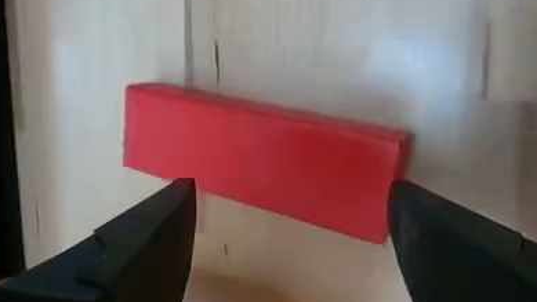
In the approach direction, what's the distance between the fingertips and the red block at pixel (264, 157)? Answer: 0.021 metres.
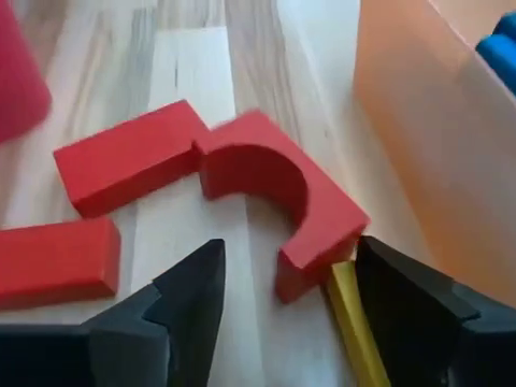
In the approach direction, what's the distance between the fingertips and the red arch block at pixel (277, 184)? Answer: 0.028 metres.
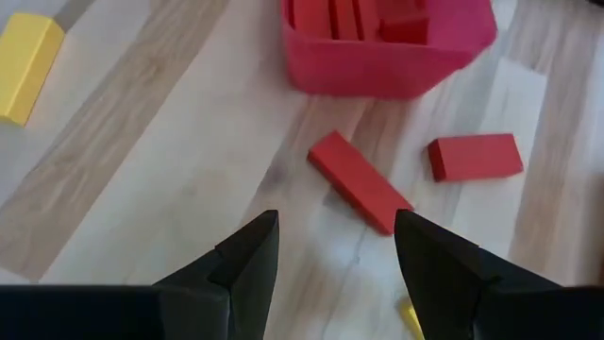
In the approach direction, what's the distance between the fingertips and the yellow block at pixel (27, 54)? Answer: 0.116 metres.
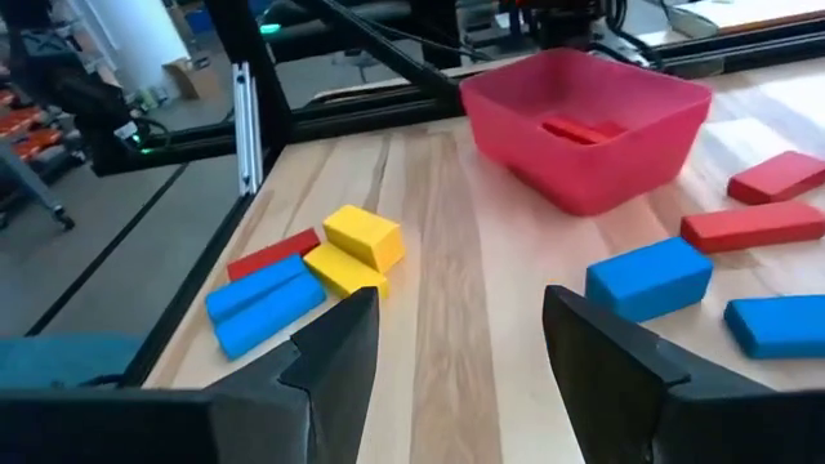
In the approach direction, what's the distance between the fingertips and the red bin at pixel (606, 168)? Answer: 0.193 metres.
